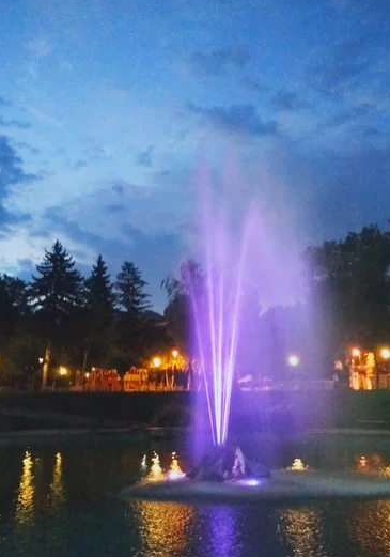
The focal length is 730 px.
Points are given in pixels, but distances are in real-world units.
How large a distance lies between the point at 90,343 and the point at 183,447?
131 feet

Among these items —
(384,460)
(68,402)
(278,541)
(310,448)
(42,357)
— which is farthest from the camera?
(42,357)

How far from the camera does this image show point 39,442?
3141 centimetres

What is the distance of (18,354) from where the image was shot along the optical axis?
6214cm

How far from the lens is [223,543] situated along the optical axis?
36.7ft

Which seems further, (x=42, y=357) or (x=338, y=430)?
(x=42, y=357)

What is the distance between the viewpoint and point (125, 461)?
23.5 m

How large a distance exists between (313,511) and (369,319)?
36.8 meters

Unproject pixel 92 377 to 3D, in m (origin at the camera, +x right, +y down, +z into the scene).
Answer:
(-9.02, 8.74, 64.38)

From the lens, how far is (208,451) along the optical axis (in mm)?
19054

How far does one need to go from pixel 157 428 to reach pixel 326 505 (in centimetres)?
2209

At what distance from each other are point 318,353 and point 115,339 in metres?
26.4

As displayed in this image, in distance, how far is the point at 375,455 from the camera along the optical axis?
25.1 m

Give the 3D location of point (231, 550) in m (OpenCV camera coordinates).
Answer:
(0.54, 4.00, 10.76)

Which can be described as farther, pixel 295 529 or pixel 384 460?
pixel 384 460

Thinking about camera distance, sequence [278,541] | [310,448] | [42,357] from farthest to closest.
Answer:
[42,357] > [310,448] > [278,541]

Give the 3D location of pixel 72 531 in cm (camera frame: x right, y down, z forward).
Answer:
(-207, 426, 1228)

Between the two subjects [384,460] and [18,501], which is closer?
[18,501]

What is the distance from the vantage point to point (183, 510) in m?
14.3

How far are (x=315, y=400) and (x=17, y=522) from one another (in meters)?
29.9

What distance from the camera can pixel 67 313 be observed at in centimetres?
6821

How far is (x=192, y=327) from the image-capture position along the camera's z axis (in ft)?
176

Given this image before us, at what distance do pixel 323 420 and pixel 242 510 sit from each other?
2552 centimetres
